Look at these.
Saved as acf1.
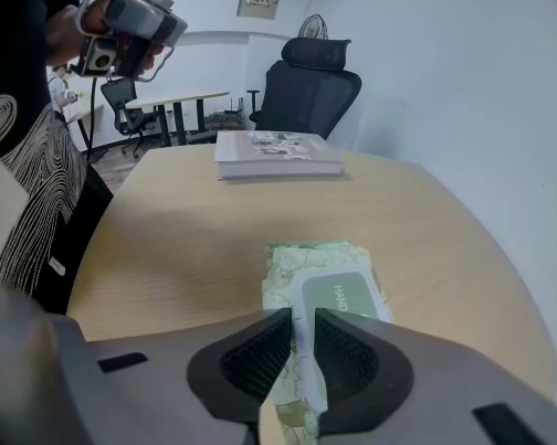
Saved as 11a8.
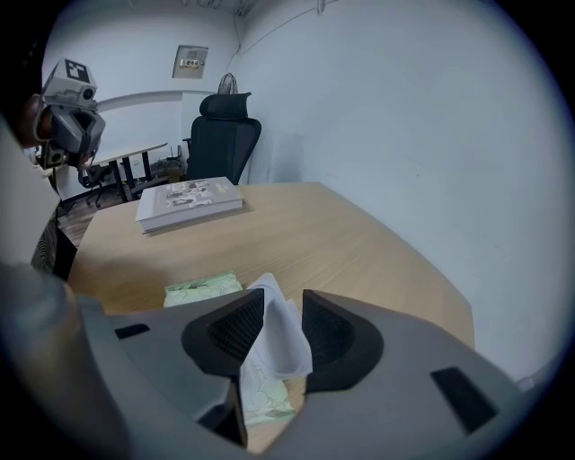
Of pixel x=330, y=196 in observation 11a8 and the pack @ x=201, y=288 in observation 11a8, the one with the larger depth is pixel x=330, y=196 in observation 11a8.
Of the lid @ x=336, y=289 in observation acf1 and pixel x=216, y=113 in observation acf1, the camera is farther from pixel x=216, y=113 in observation acf1.
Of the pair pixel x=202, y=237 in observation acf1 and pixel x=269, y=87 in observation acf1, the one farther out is pixel x=269, y=87 in observation acf1.
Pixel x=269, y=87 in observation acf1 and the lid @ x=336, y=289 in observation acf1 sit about 104 centimeters from each other.
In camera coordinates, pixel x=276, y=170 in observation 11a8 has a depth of 113 centimeters.
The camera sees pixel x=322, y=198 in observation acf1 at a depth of 30 centimeters.
